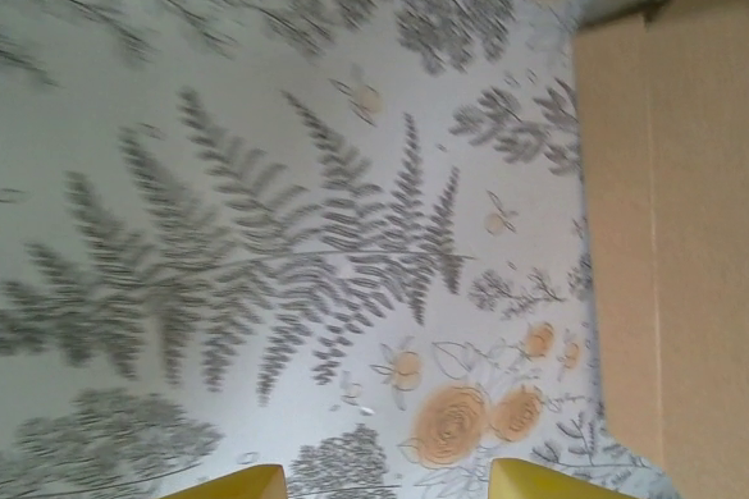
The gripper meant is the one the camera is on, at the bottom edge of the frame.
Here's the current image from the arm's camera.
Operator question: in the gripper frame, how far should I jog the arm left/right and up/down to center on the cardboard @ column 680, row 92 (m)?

0.10 m right / 0.06 m up

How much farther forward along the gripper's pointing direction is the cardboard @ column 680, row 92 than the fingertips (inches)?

4 in

